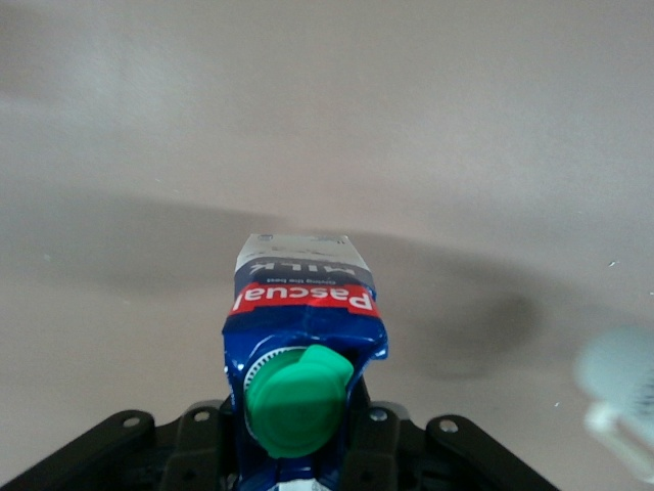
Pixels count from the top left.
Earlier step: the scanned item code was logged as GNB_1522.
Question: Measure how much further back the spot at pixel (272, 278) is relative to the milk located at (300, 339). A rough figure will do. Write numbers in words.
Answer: Three centimetres

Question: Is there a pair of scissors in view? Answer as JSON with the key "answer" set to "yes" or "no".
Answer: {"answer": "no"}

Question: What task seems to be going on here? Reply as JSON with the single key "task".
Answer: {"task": "gripping a milk carton, perhaps to move it or pour from it"}

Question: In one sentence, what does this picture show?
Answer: A black gripper is at a blue milk carton with a green cap, over a plain pale surface, with a blurry pale cup at the right edge.

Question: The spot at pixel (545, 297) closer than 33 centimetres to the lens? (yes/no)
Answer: No

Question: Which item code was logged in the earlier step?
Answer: The logged item code was GNB_1522.

